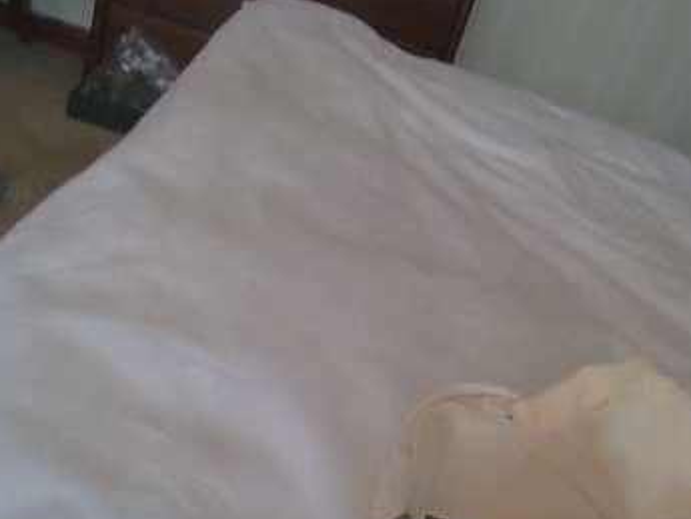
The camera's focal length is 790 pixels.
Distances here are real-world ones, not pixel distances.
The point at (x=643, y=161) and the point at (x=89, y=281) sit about 97 cm from each other.
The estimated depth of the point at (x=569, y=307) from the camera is 45 cm.
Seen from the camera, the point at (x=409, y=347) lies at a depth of 34 cm.
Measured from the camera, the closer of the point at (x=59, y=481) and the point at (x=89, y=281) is the point at (x=59, y=481).
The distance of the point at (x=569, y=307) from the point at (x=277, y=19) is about 74 cm.
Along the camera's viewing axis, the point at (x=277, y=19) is 107 cm out.
